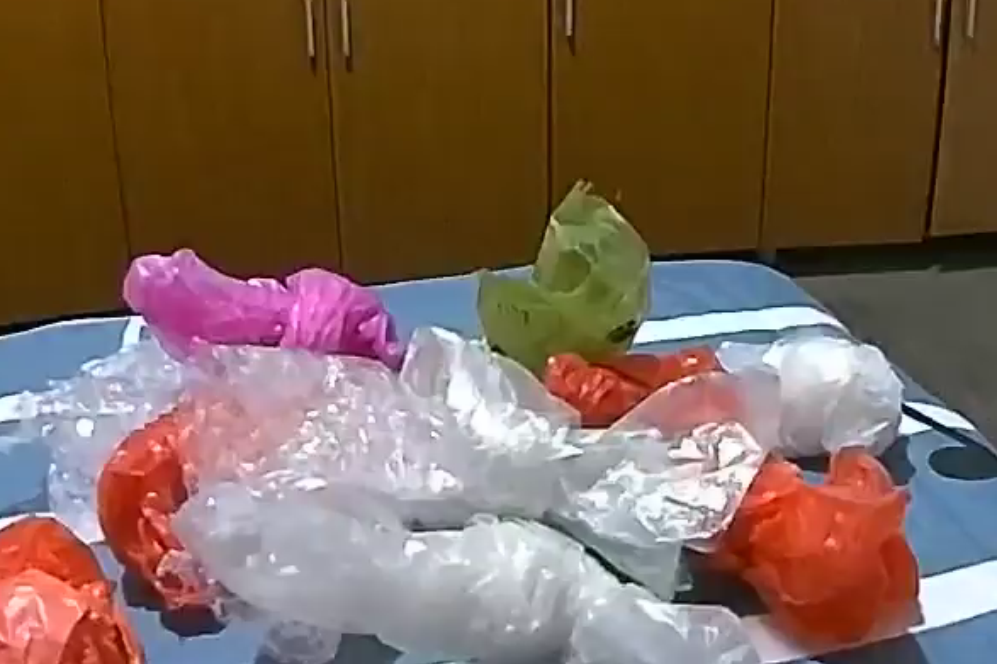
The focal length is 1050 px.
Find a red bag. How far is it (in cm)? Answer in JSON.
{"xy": [829, 562], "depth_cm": 33.4}
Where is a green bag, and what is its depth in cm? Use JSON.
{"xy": [585, 294], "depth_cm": 41.3}
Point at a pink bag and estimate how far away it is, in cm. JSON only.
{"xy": [179, 294], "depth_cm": 42.6}
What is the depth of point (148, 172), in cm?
164.4
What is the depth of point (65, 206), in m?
1.630
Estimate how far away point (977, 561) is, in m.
0.387
